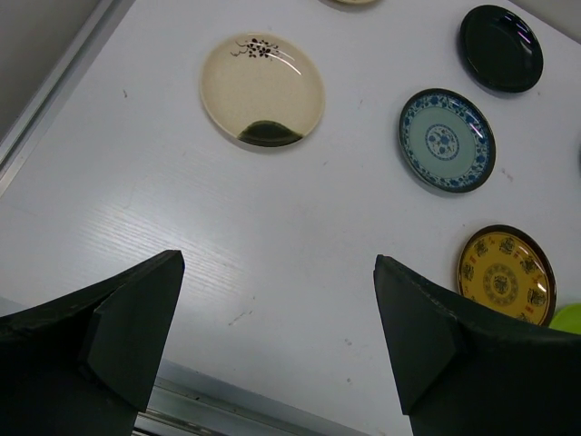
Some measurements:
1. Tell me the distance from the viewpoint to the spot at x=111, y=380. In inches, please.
About 4 inches
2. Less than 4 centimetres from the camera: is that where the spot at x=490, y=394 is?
No
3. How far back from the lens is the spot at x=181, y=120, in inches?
About 16 inches
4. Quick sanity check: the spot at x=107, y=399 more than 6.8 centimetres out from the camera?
Yes
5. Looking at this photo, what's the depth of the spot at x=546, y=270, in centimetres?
About 47 centimetres
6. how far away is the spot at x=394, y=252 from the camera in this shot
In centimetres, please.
About 44 centimetres
